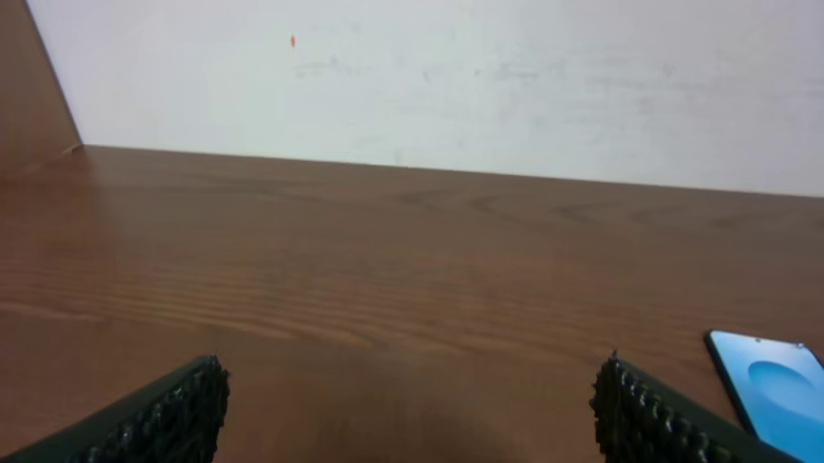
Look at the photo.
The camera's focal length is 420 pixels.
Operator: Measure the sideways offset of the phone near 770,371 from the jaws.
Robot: 10 in to the right
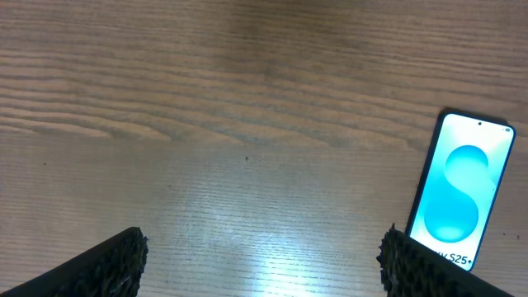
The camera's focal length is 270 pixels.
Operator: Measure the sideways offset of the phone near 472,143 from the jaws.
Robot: 8 in to the right
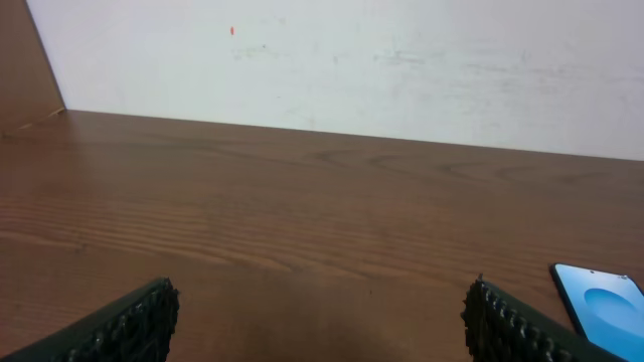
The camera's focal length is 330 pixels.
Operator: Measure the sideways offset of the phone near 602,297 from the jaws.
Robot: 10 in to the right
